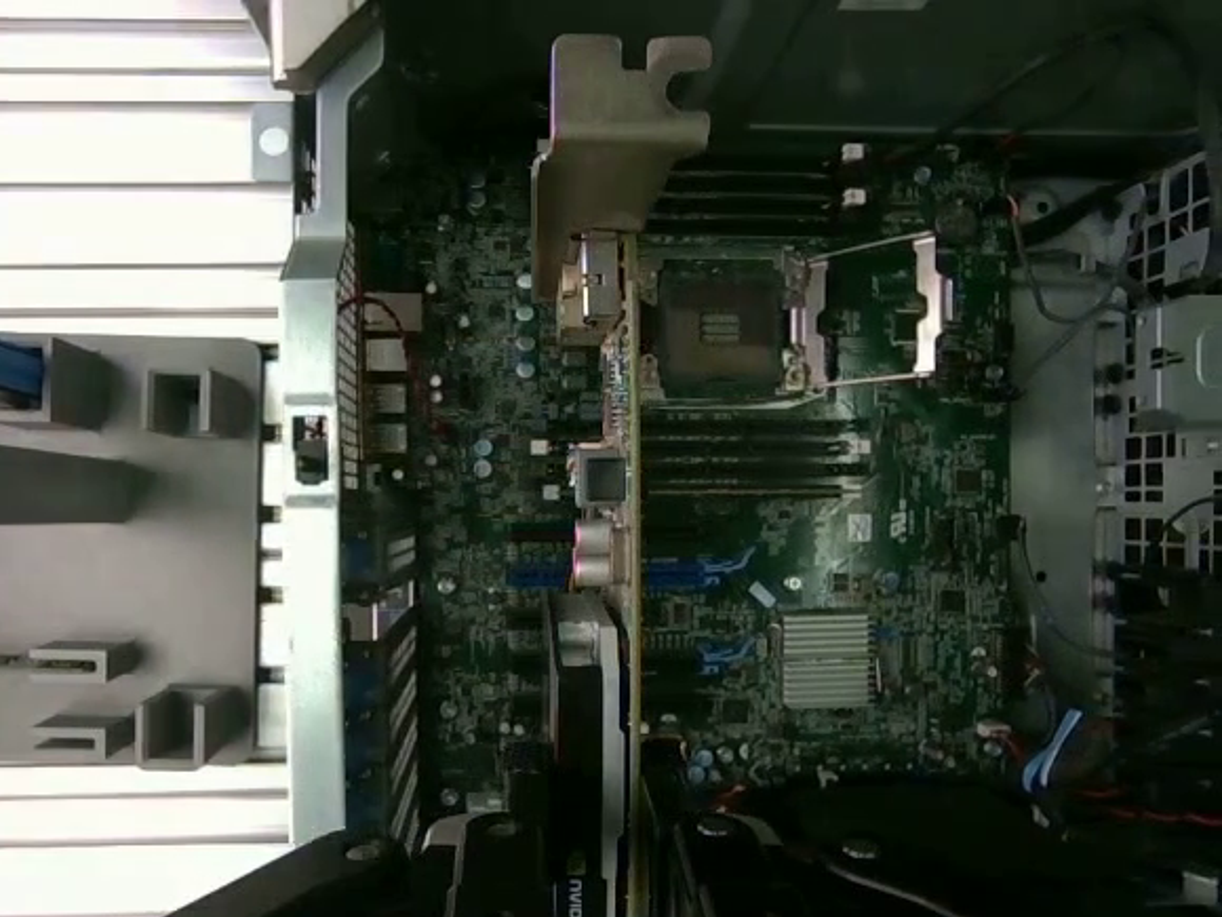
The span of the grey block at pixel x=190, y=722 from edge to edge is 2.1 inches.
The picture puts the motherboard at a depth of 15.4 inches.
